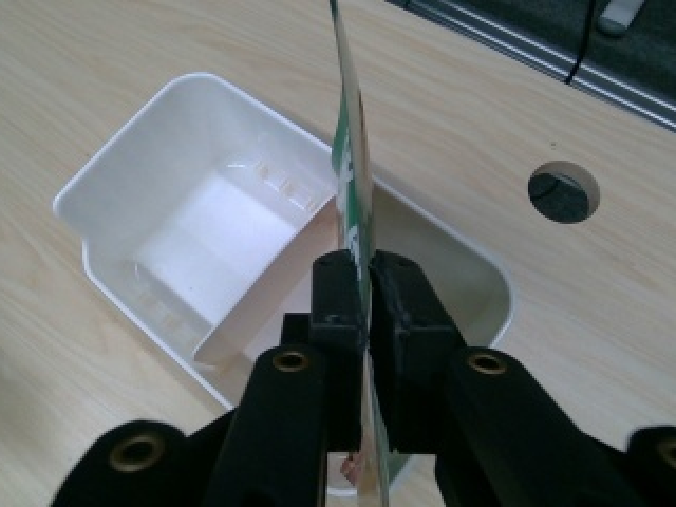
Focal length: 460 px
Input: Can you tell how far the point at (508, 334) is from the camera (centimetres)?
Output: 31 centimetres
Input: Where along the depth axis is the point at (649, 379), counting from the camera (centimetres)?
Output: 29 centimetres
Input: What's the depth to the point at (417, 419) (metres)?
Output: 0.08 metres
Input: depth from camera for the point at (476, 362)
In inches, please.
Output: 3 inches
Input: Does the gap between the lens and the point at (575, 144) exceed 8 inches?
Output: Yes
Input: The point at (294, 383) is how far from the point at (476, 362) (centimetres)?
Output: 3 centimetres
